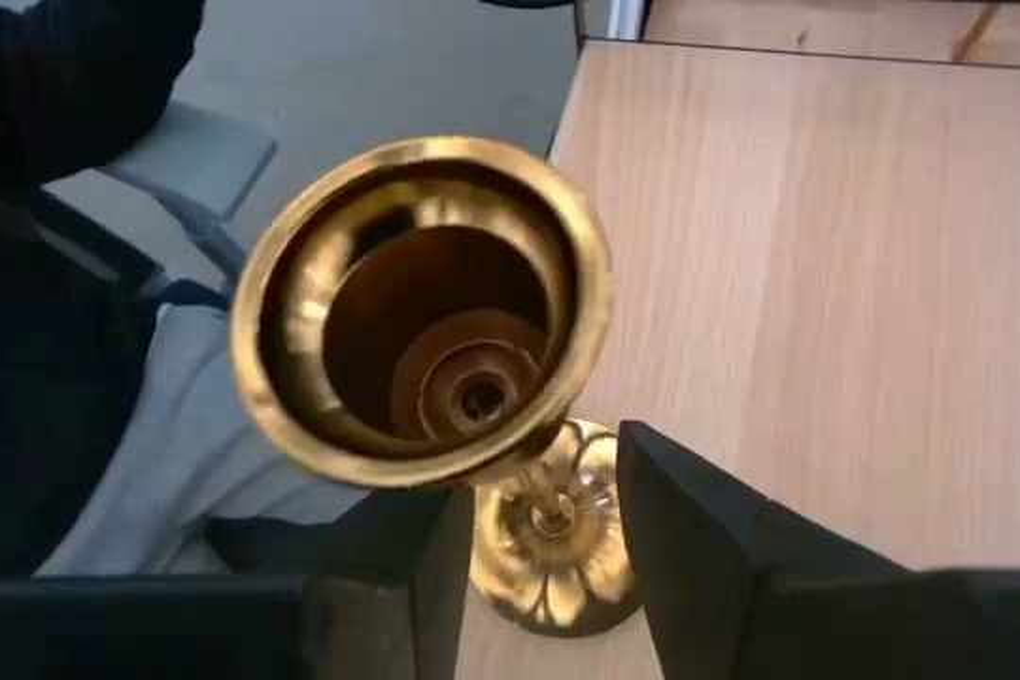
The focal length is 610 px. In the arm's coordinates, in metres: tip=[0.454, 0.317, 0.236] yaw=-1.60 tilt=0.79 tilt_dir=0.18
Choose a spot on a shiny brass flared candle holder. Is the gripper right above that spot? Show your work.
Shiny brass flared candle holder: pixel (433, 331)
Where the gripper would land: (584, 511)
Gap right in the picture ~ -0.019 m
Gap up in the picture ~ 0.018 m
Picture right, in the arm's axes = (cos(yaw), sin(yaw)) = (cos(-1.60), sin(-1.60)) = (-0.029, -1.000)
Picture up, in the arm's axes = (-sin(yaw), cos(yaw)) = (1.000, -0.029)
Move = gap right * picture right + gap up * picture up = -0.019 * (-0.029, -1.000) + 0.018 * (1.000, -0.029) = (0.019, 0.018) m
Target = tip + move = (0.454, 0.317) + (0.019, 0.018) = (0.473, 0.335) m
Length of the move = sqrt(0.019**2 + 0.018**2) = 0.026 m
Lined up (within 0.02 m)? 0.026 >= 0.02, so no
